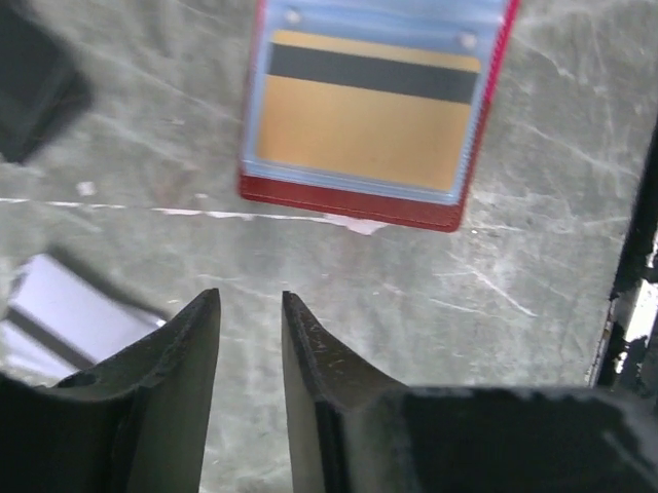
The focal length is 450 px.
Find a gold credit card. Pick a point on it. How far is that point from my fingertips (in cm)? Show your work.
Where the fingertips would meet: pixel (250, 301), depth ≈ 14.9 cm
Gold credit card: pixel (367, 102), depth ≈ 18.7 cm
Ahead = object depth - fingertip depth = 18.7 - 14.9 = 3.8 cm
Right of the fingertips ≈ 4.8 cm
Down from the fingertips ≈ -8.0 cm
Distance = sqrt(ahead^2 + right^2 + down^2) = sqrt(3.8^2 + 4.8^2 + (-8.0)^2) = 10.1 cm
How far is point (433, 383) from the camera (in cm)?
22.7
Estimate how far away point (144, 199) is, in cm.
22.4
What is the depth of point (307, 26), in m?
0.185
